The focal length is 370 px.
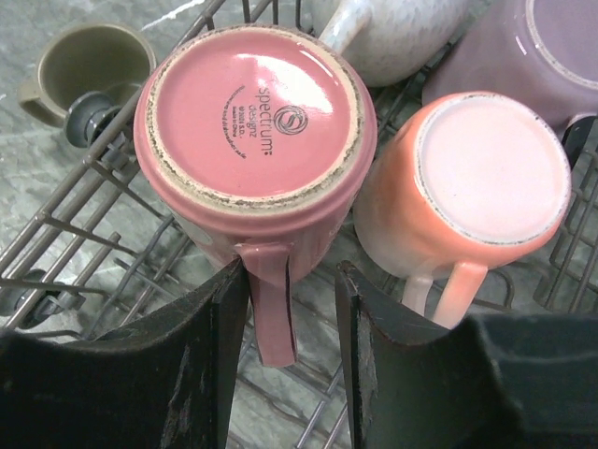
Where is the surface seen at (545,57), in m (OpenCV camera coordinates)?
(0.114, -0.078, 0.174)

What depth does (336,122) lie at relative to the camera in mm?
130

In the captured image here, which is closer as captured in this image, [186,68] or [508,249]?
[186,68]

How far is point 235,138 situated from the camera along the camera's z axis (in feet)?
0.415

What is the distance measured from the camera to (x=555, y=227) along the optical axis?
16.1 centimetres

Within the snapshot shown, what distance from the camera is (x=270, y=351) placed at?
15.6 centimetres

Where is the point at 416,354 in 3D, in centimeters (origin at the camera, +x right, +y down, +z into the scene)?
(1.7, 2.0, 5.5)

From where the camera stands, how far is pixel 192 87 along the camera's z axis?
0.131m

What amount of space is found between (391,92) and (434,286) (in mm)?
145

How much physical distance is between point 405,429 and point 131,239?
0.730 ft

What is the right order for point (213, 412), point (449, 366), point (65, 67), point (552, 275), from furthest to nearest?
point (552, 275) → point (65, 67) → point (213, 412) → point (449, 366)

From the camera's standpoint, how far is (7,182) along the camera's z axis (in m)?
0.243

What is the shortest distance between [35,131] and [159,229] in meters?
0.114

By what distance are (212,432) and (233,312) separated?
0.034 metres

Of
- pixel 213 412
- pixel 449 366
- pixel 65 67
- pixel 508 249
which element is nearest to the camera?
pixel 449 366

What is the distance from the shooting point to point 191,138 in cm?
12.4

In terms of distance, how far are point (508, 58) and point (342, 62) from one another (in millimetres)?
101

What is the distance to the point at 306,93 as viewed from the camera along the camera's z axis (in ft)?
0.440

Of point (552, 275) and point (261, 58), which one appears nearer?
point (261, 58)

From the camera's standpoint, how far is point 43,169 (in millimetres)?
246

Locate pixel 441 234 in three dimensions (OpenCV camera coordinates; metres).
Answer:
(0.058, 0.005, 0.158)

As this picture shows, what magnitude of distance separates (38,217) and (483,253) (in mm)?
188
